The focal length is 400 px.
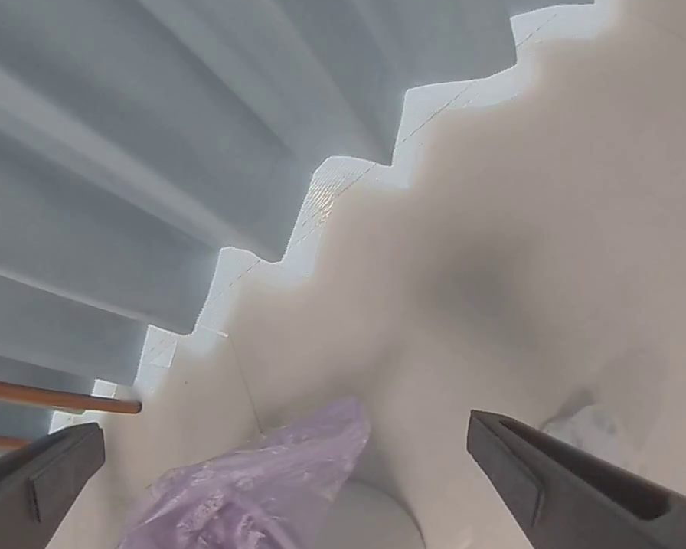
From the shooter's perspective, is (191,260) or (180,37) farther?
(191,260)

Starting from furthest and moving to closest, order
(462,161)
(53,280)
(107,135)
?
(462,161)
(53,280)
(107,135)

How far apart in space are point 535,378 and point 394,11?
0.444 m

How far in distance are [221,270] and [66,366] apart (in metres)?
0.309

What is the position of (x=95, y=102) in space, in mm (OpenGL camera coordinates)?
(-234, 163, -312)

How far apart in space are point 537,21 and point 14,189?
0.762m

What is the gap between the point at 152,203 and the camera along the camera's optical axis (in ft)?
1.572

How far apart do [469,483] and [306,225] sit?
42.3cm

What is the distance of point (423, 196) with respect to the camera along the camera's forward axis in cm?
54.2

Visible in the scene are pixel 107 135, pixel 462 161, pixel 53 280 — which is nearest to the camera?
pixel 107 135

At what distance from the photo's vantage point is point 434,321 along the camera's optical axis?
48.2 centimetres

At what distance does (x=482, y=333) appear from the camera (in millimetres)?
449

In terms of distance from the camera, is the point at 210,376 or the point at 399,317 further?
the point at 210,376

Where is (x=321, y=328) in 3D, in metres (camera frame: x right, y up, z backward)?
(-0.028, -0.074, -0.555)

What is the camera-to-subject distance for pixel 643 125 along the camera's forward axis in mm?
412

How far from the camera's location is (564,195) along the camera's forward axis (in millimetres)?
445

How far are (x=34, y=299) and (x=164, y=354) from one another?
260mm

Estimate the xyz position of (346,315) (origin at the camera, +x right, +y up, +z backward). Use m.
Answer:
(0.006, -0.055, -0.543)

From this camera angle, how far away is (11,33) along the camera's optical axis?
0.231 metres

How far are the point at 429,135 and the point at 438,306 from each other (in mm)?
255

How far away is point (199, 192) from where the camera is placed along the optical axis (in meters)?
0.438

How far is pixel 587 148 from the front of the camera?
1.455 feet

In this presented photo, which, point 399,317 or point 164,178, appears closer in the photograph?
point 164,178
